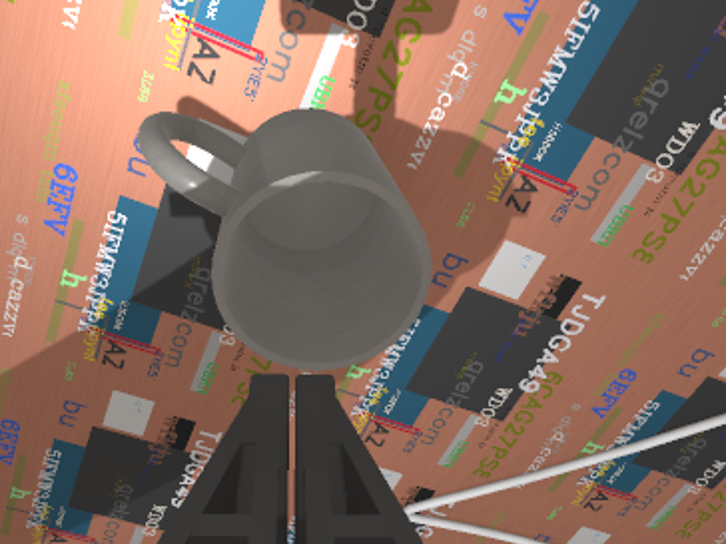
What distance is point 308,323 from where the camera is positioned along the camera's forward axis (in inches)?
8.40

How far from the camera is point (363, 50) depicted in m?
0.247

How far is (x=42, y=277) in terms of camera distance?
0.267 meters

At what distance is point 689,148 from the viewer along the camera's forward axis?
0.286 metres

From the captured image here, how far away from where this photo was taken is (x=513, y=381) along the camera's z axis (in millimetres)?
330

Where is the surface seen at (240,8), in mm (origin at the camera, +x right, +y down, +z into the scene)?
(-50, -103, 233)

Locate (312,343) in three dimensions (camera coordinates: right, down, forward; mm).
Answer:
(-18, 25, 201)

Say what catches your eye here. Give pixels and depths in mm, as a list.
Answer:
- mug [304, 242]: 274 mm

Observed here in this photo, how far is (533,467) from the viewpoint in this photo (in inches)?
14.20

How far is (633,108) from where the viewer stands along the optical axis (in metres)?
0.274

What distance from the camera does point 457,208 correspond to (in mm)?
282
